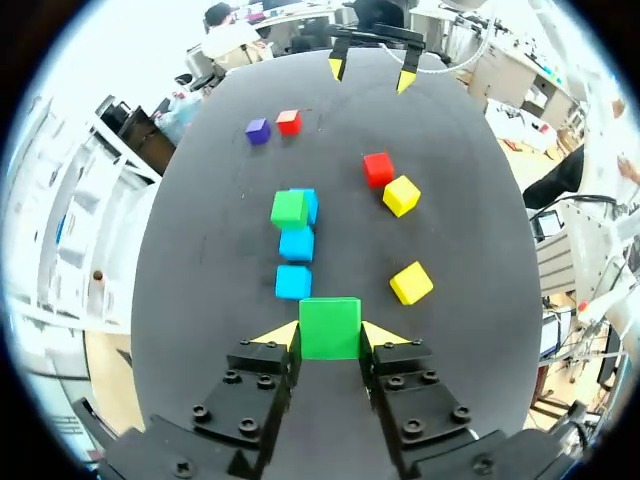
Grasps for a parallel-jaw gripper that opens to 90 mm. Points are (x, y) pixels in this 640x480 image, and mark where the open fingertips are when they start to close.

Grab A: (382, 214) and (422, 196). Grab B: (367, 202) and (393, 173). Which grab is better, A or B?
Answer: A

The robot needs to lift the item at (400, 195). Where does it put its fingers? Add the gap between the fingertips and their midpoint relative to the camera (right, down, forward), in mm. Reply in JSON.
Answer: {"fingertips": [[372, 200], [425, 198]], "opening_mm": 68, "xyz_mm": [86, -56, 244]}

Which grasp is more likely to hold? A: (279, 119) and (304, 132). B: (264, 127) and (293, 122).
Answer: A

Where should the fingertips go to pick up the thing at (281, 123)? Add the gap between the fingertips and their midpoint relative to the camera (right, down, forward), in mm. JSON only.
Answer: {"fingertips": [[275, 127], [306, 124]], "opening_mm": 54, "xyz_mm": [-65, -199, 309]}

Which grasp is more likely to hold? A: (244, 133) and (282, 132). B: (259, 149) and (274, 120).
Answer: B

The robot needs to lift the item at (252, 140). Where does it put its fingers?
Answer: [[250, 150], [269, 121]]

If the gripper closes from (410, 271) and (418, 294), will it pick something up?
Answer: No

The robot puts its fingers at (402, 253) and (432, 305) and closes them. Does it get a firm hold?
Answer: Yes

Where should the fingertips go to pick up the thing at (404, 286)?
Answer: [[388, 299], [427, 272]]

